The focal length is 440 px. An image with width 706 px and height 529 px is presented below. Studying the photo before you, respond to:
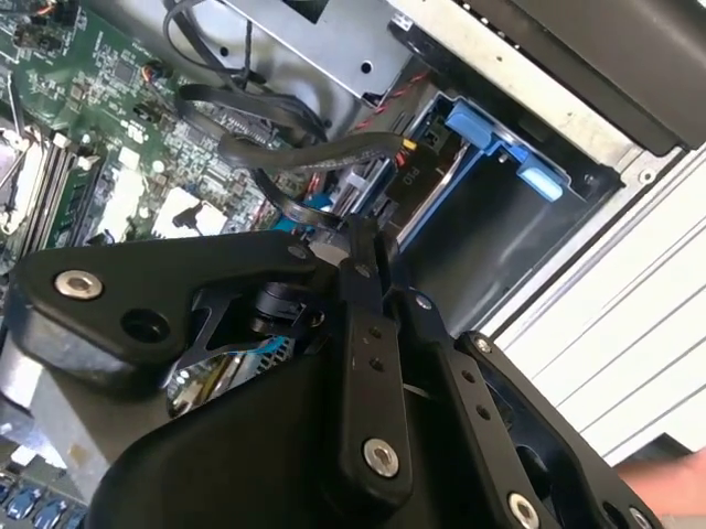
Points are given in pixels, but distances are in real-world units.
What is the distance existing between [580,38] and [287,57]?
20.4 centimetres

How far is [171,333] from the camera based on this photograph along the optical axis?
7.2cm

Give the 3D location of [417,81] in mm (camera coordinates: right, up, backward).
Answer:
(30, 82, -196)

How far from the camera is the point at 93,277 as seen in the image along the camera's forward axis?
73 millimetres

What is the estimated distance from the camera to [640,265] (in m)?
0.324

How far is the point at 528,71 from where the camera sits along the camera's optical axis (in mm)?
129

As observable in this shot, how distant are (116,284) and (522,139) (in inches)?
5.25

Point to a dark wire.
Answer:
(309, 152)

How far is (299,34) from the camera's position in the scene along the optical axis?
0.195 metres

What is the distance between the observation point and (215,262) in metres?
0.093

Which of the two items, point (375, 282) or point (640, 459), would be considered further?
point (640, 459)

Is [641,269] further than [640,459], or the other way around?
[640,459]

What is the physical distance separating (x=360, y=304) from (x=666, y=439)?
0.486 m

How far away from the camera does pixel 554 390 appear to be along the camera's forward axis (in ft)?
1.260

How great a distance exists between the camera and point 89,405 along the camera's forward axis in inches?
2.56

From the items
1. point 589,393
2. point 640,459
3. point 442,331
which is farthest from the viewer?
point 640,459

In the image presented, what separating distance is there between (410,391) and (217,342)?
4.6 centimetres

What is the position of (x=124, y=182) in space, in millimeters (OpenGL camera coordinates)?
(-170, 60, -324)
